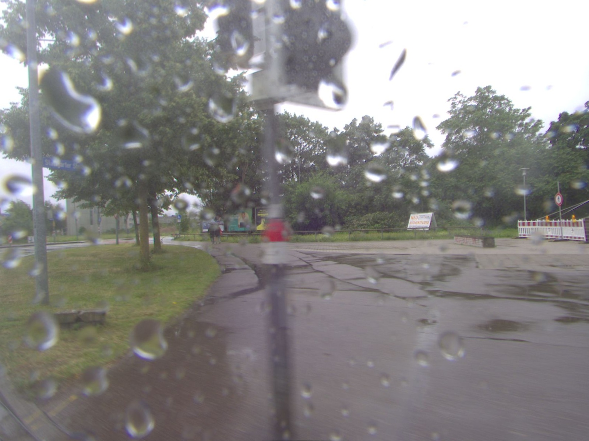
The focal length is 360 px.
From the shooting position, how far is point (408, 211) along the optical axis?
38.2 m

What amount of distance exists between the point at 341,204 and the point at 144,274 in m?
27.5

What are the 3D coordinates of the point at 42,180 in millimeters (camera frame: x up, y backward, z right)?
(746, -7073, -4842)

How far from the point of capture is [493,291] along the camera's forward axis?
22.1ft

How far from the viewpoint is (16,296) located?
7.79 m

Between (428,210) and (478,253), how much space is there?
25.7 m

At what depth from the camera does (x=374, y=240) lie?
2695cm

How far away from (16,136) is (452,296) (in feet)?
43.1

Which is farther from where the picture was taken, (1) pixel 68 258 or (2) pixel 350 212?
(2) pixel 350 212

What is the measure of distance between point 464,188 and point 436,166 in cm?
602

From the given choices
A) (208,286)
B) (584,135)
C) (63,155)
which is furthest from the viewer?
(584,135)

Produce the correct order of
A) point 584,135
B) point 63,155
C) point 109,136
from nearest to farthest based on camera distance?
point 109,136 → point 63,155 → point 584,135

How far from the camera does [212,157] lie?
37.2ft

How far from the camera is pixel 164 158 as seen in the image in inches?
500

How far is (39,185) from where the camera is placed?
276 inches

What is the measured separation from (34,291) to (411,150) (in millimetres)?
40456

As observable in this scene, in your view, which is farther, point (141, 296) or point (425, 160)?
point (425, 160)

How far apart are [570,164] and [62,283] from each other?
40218 millimetres

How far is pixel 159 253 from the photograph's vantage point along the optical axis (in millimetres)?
20470

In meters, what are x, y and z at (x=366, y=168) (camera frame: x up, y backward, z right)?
(6.08, -43.56, 8.70)

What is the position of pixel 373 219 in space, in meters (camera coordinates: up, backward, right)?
(0.12, -36.85, 8.06)

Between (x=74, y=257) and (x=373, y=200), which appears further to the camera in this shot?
(x=373, y=200)

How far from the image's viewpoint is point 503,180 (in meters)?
36.1
